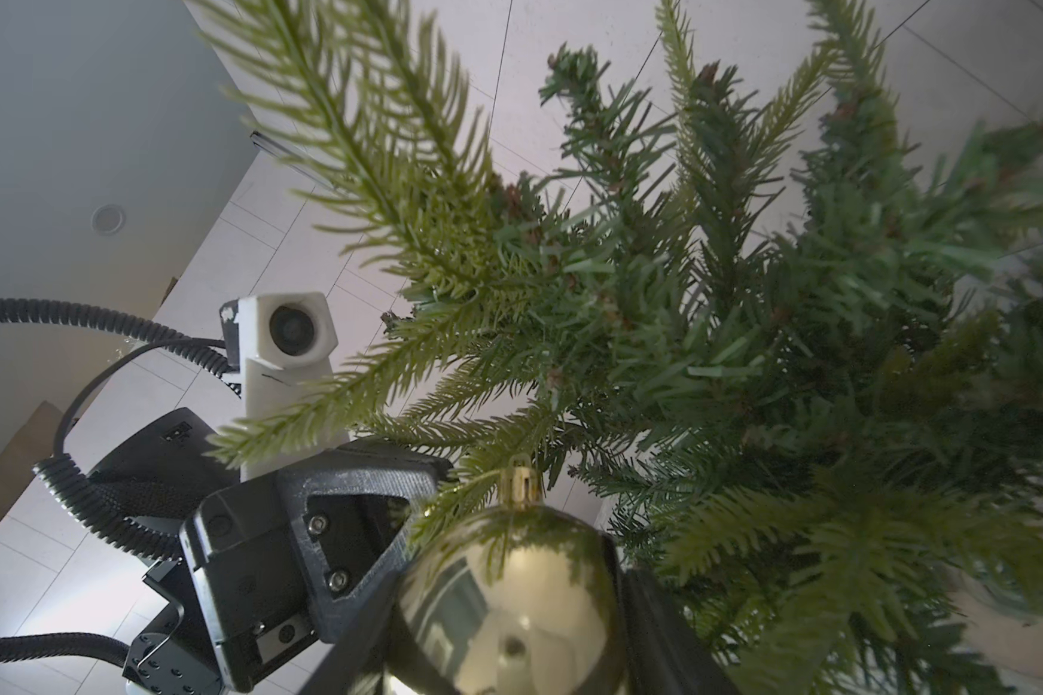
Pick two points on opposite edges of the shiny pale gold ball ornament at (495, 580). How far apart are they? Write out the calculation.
True size: about 4.1 cm
Edges: (404, 580), (612, 580)
Size in the image = 612 - 404 = 208 px
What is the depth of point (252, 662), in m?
0.17
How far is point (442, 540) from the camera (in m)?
0.08
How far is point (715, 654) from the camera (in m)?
0.12
